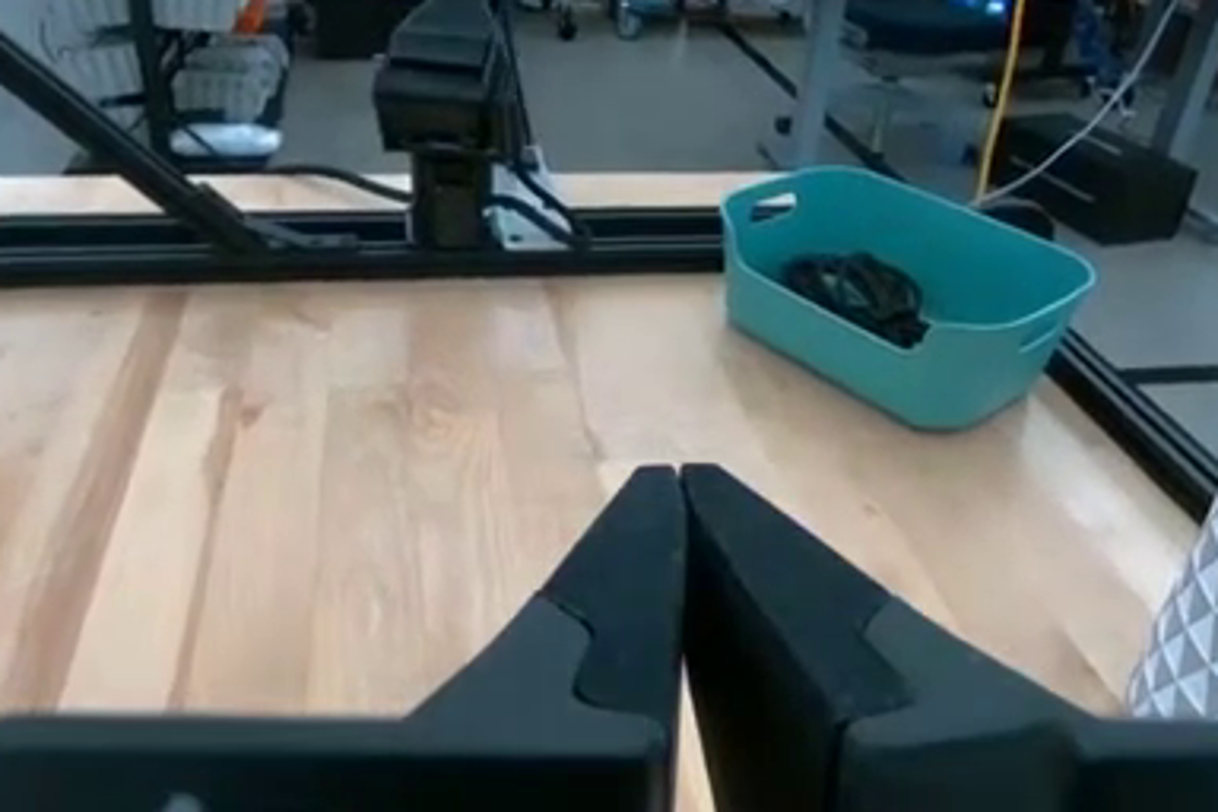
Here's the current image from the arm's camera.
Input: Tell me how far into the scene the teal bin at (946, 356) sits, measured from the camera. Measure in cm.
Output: 53.6cm.
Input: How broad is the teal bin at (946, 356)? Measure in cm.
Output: 20.4cm.
